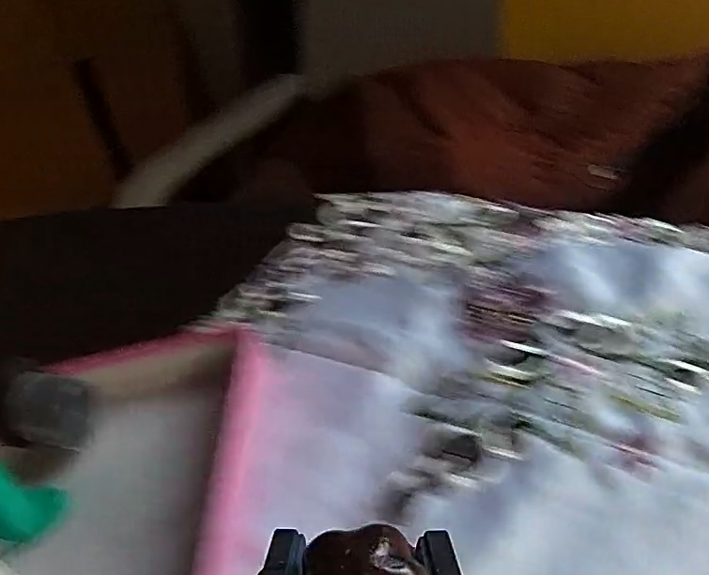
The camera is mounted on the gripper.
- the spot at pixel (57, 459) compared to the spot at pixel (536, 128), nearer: the spot at pixel (57, 459)
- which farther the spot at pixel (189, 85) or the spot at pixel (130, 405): the spot at pixel (189, 85)
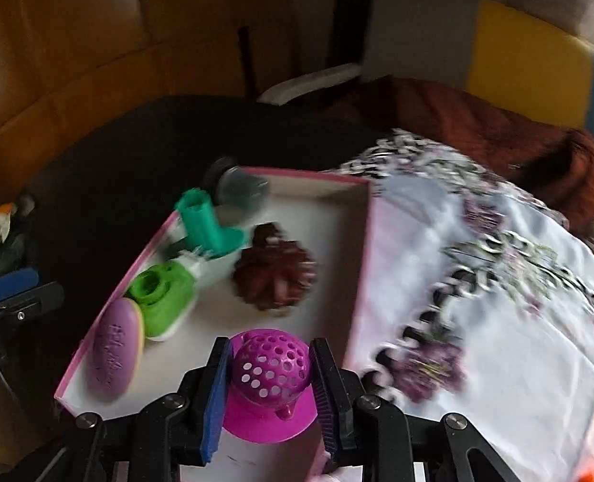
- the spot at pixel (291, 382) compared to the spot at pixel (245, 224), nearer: the spot at pixel (291, 382)
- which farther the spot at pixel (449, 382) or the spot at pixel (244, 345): the spot at pixel (449, 382)
